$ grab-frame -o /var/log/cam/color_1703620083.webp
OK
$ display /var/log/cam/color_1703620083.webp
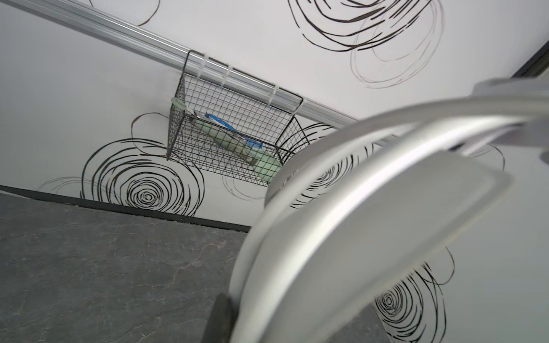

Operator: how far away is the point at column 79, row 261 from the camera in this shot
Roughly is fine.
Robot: Approx. 49cm.
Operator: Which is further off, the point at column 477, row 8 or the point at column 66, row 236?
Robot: The point at column 477, row 8.
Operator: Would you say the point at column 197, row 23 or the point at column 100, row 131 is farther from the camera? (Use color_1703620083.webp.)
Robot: The point at column 100, row 131.
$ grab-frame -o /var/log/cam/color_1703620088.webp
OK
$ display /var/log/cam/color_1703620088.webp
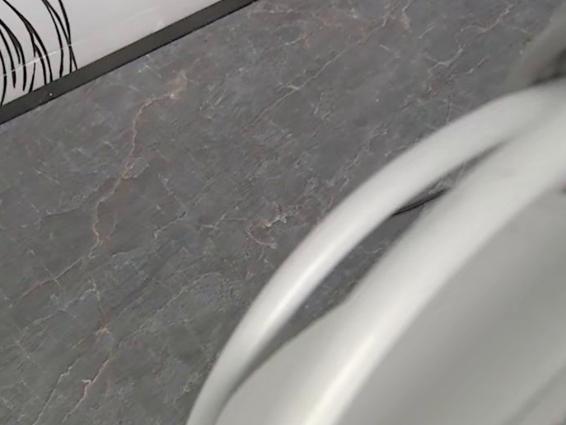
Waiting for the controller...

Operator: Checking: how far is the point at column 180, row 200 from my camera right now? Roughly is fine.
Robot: Approx. 48cm.
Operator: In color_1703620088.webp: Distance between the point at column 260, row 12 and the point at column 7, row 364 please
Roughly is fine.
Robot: Approx. 41cm.
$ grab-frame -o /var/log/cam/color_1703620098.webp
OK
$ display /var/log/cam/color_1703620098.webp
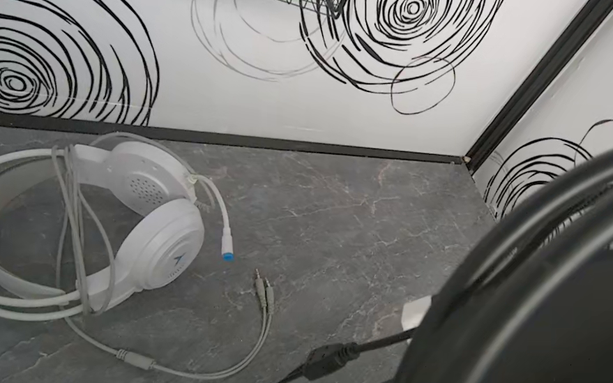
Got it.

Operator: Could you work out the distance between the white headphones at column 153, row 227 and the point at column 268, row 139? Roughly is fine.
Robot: Approx. 32cm.
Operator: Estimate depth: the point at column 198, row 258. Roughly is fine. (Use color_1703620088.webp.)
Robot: Approx. 45cm.
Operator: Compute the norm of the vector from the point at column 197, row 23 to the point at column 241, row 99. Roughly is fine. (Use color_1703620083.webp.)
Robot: Approx. 16cm.
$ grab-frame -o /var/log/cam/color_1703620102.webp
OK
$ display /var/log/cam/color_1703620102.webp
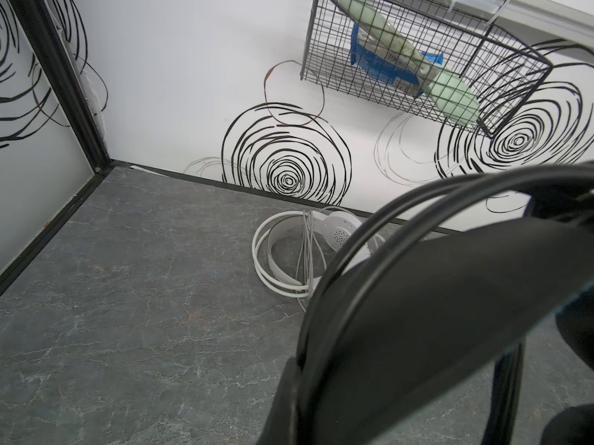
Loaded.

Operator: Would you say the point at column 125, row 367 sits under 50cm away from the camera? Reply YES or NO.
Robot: YES.
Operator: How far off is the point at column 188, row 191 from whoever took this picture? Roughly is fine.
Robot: Approx. 56cm.
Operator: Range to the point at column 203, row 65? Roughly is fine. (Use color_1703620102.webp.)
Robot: Approx. 47cm.
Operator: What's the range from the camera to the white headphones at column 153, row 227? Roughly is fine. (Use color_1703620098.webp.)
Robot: Approx. 47cm.
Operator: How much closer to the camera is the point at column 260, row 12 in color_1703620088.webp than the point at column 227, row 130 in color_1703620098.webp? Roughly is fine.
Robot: 16cm.
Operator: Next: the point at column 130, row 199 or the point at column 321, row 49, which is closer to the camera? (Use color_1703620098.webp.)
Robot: The point at column 130, row 199.
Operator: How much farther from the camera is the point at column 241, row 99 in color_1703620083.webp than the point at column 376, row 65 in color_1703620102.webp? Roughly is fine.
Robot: 20cm.
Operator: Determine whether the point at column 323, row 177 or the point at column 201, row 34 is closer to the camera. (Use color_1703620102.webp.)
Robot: The point at column 201, row 34.
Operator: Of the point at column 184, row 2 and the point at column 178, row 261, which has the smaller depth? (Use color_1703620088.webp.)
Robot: The point at column 178, row 261.
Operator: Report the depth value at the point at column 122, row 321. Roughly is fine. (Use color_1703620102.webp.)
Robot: Approx. 38cm.
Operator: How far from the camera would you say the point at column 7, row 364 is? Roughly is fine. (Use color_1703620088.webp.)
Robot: Approx. 40cm.
